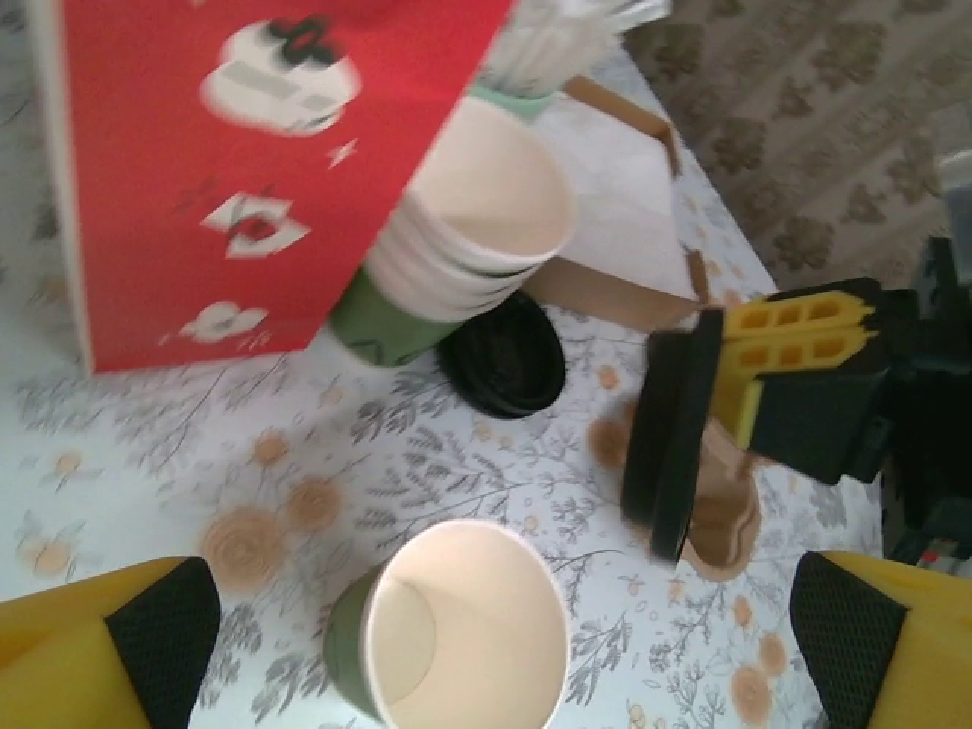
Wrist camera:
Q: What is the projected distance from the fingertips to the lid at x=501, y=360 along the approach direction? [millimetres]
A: 290
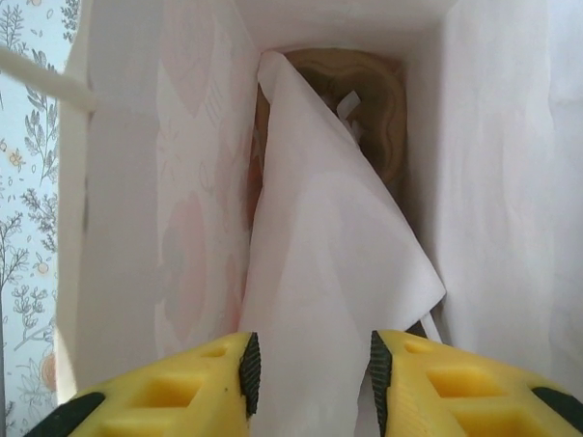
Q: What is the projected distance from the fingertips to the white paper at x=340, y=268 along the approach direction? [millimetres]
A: 97
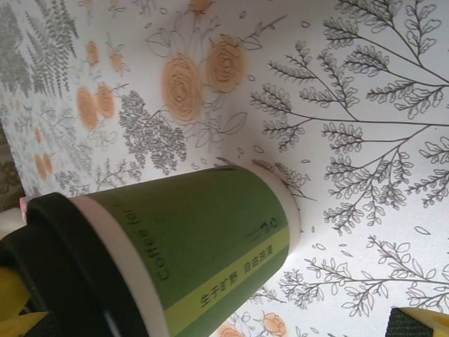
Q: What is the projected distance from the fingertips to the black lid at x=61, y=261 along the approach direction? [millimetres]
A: 16
